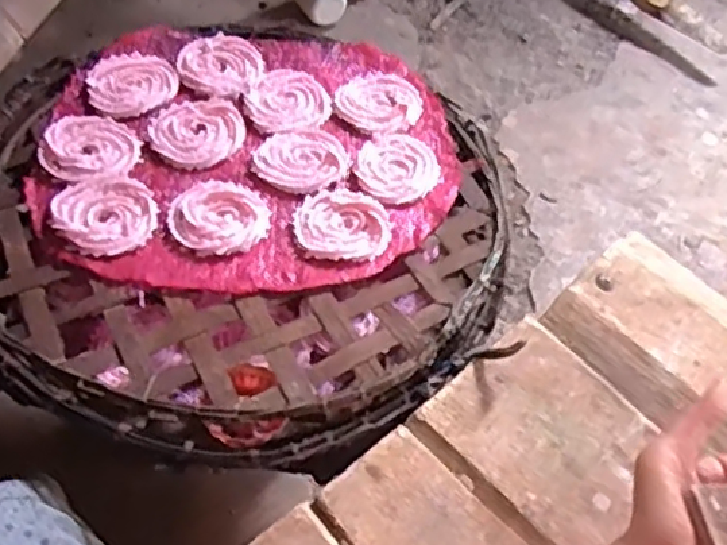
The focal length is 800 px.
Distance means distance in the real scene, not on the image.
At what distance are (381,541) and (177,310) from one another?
21.6cm

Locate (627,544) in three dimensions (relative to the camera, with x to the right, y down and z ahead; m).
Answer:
(0.130, 0.133, 0.393)

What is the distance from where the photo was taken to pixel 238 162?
0.674 m

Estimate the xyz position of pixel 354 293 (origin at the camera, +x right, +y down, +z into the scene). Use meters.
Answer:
(-0.007, 0.016, 0.600)

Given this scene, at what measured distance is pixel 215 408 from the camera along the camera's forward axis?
519 millimetres

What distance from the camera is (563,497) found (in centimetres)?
52.7

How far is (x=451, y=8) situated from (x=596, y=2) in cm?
29.2

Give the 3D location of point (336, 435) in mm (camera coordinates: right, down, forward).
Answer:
(-18, 109, 537)

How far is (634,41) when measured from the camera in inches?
55.56

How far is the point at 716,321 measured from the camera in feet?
2.065

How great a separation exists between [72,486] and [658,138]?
98.0 centimetres

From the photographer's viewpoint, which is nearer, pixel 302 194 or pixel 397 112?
pixel 302 194

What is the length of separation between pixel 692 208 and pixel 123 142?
844 mm

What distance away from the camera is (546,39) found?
1.412m

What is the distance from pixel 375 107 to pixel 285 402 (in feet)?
1.032

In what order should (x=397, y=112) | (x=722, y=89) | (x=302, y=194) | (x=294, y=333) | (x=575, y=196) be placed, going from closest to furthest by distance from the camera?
(x=294, y=333) → (x=302, y=194) → (x=397, y=112) → (x=575, y=196) → (x=722, y=89)

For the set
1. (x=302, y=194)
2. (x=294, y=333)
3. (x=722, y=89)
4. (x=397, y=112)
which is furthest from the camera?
(x=722, y=89)

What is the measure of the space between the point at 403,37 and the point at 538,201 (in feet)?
1.339

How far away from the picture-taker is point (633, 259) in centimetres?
66.0

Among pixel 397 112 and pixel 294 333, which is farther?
pixel 397 112

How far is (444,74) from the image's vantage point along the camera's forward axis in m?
1.318

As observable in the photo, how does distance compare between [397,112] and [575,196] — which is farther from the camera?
[575,196]

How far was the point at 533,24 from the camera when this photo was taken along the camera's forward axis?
4.704 feet
